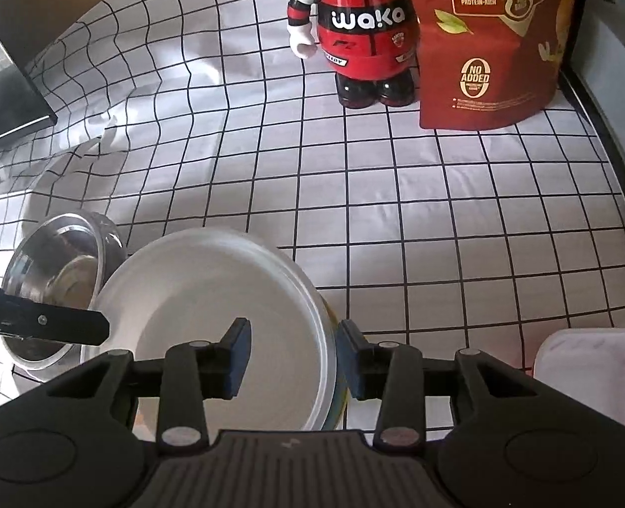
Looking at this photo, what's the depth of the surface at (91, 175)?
approx. 0.420 metres
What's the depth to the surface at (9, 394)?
approx. 0.339 metres
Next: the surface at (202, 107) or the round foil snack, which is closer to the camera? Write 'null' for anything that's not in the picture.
null
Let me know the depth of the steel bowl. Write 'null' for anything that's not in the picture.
approx. 0.355 metres
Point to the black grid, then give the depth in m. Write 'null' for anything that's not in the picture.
(386, 204), 0.334 metres
